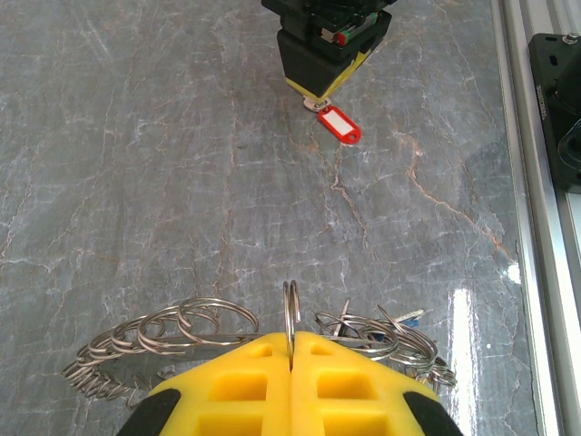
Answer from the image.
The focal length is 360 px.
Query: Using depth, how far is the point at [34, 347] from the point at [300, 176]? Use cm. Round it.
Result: Approx. 23 centimetres
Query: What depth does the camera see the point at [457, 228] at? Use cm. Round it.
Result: Approx. 27 centimetres
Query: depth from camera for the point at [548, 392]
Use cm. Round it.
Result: Approx. 21 centimetres
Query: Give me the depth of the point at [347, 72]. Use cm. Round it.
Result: Approx. 27 centimetres
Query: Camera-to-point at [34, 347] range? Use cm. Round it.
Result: Approx. 24 centimetres
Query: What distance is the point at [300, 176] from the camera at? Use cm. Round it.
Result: Approx. 30 centimetres
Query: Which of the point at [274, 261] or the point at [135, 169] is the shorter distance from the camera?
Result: The point at [274, 261]
